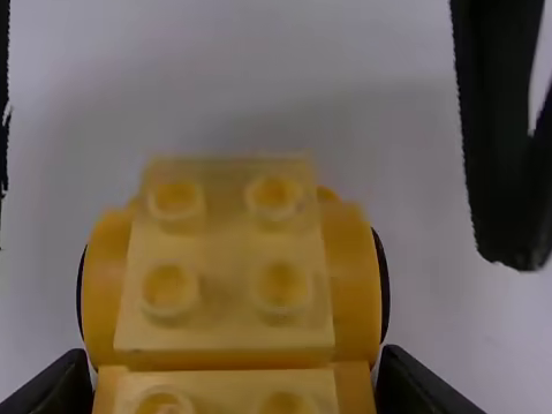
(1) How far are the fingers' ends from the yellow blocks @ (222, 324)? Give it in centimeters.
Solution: approx 3.3cm
